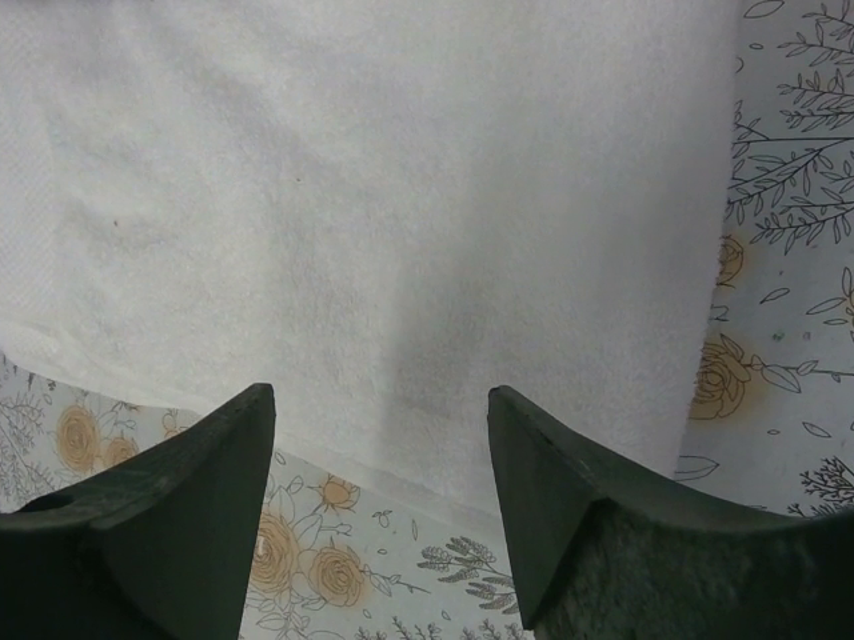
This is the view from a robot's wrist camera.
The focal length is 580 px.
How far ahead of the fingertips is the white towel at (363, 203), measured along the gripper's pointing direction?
Looks like 9.8cm.
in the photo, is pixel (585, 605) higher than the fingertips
No.
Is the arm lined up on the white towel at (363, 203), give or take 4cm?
yes
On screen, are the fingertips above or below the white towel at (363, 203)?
In the image, the fingertips are below the white towel at (363, 203).
